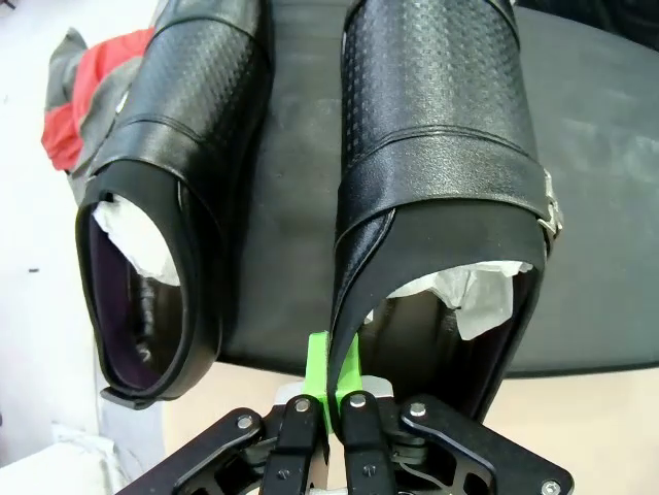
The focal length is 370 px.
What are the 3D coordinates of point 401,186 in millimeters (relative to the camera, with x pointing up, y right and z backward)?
(19, 19, -101)

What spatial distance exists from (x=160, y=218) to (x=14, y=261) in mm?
1923

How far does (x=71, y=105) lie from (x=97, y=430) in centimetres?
136.5

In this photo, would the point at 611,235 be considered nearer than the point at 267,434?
No

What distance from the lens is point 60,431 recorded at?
4.113 ft

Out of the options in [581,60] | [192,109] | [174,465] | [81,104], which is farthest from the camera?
[81,104]

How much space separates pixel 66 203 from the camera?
1.346 m

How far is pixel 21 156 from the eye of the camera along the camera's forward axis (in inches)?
55.49

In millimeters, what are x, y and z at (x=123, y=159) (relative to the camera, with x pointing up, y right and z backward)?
(40, -89, -139)

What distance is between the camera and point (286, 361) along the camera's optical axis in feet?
0.784

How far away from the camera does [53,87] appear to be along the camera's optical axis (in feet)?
1.716

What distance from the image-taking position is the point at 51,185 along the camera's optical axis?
1365mm

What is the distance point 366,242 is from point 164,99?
0.401ft

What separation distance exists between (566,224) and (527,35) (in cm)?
12.6

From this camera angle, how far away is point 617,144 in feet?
0.639

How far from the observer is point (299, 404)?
0.105 meters

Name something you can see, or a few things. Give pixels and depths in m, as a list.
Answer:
- black stand (602, 217): 0.206 m

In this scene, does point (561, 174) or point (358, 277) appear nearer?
point (358, 277)
